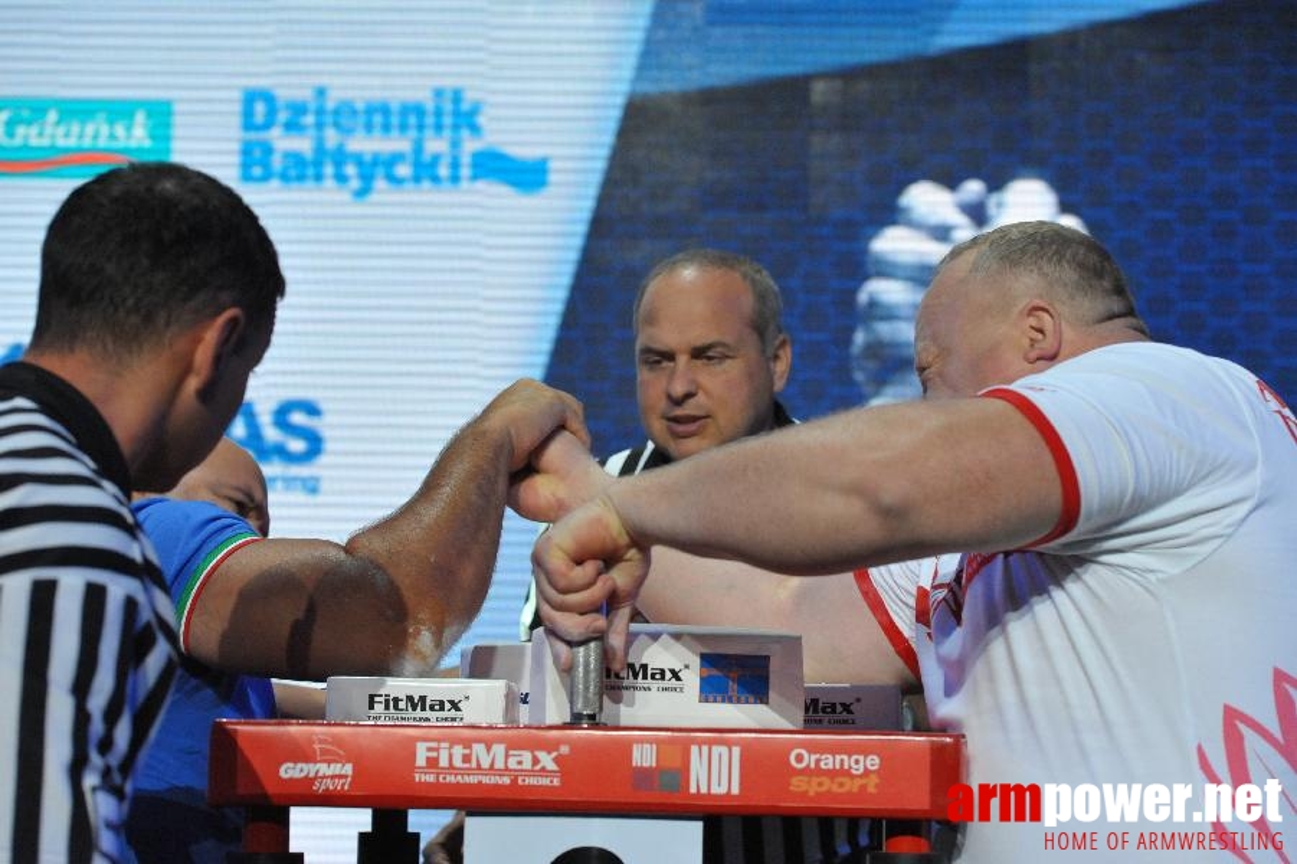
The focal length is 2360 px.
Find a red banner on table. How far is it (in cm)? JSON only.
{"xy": [583, 766], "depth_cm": 276.2}
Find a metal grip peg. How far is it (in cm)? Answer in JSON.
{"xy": [586, 683], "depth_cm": 290.3}
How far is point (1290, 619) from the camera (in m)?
2.97
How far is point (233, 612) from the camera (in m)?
3.49
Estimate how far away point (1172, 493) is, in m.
2.88
